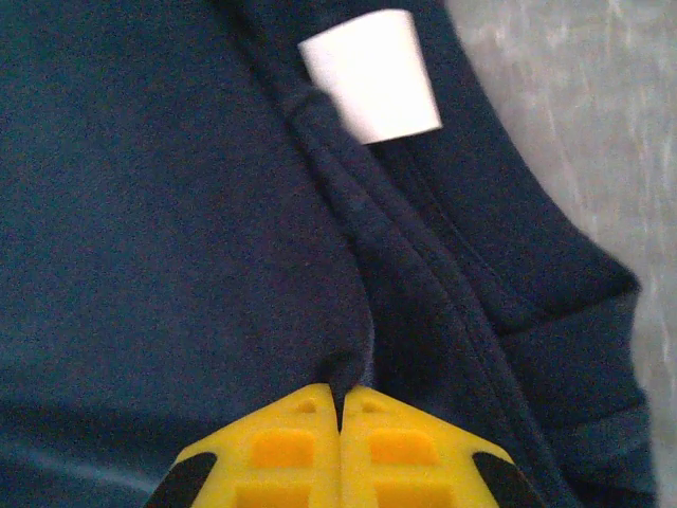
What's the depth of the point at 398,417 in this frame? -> 7.4 cm
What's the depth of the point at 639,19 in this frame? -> 8.1 cm
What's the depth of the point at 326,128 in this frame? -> 9.4 cm
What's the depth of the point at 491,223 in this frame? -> 9.6 cm
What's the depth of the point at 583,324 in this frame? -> 9.6 cm
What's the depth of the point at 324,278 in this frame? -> 10.3 cm
